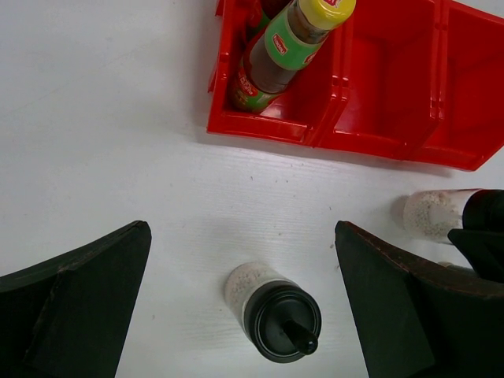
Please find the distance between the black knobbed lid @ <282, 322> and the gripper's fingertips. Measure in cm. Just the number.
12.5
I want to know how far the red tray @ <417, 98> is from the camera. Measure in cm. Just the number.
34.6
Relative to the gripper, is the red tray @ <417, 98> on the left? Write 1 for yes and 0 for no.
0
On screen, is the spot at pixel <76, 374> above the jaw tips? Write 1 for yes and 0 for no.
0
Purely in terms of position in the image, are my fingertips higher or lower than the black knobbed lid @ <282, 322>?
higher
